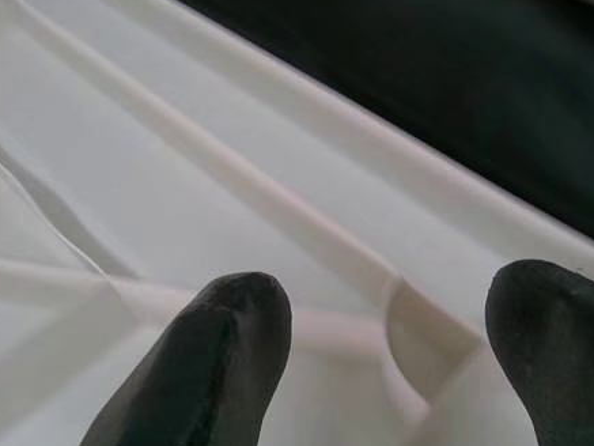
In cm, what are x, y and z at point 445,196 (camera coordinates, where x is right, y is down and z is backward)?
(5.2, -0.9, -19.1)

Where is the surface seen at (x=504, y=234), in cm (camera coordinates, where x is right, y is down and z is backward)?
(6.8, 0.4, -17.6)

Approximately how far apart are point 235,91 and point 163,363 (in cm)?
19.3

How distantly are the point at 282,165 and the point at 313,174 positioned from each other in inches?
0.56

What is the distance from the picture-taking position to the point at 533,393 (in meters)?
0.085

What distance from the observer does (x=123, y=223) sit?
219 millimetres

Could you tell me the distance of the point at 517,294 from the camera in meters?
0.091

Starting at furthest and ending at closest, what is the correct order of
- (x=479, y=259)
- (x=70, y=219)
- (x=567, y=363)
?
(x=70, y=219) → (x=479, y=259) → (x=567, y=363)

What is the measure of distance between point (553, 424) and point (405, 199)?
125 mm

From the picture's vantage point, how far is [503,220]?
17.9 cm

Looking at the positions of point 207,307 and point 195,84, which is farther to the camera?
point 195,84

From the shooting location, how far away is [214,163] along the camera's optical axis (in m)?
0.229

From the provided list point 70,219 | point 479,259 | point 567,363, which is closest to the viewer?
point 567,363

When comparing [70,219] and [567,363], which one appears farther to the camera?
[70,219]

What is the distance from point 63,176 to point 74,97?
0.050 m

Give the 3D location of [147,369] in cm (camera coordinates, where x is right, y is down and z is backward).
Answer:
(-1.8, 1.8, -6.8)

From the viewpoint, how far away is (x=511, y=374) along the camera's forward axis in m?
0.094

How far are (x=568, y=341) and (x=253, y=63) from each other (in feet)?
0.684

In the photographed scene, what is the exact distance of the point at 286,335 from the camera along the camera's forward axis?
107mm

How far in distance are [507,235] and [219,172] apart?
114mm

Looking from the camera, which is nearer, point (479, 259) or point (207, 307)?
point (207, 307)

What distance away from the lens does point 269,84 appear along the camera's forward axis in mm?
242

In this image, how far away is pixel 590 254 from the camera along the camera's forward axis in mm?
166
